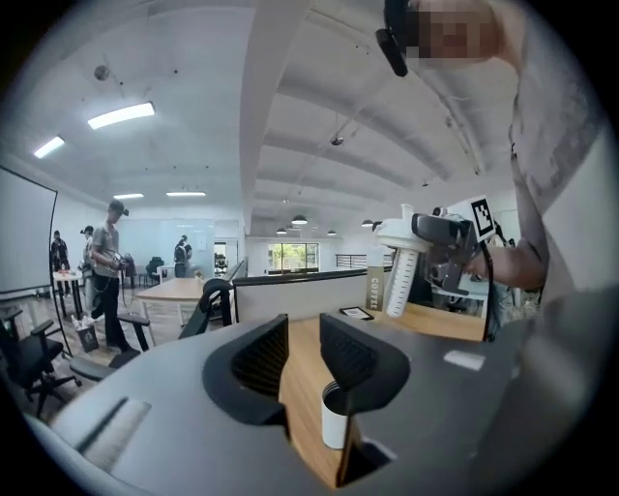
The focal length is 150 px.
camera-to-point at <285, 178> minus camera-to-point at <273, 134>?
Behind the point at <273, 134>, at a greater camera distance, sits the point at <285, 178>, by 180 centimetres.

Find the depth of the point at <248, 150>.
By my estimate, the point at <248, 150> is 121 centimetres from the camera.

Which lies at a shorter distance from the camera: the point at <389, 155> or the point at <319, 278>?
Between the point at <389, 155> and the point at <319, 278>, the lens is nearest to the point at <319, 278>.

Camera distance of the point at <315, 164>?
In this image, the depth of the point at <315, 164> is roughly 393 centimetres.

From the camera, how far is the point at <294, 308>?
The camera sees the point at <294, 308> at a depth of 86 centimetres.

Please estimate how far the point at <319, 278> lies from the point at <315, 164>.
The real-world distance between the point at <319, 278> and the point at <315, 164> is approximately 396 centimetres.

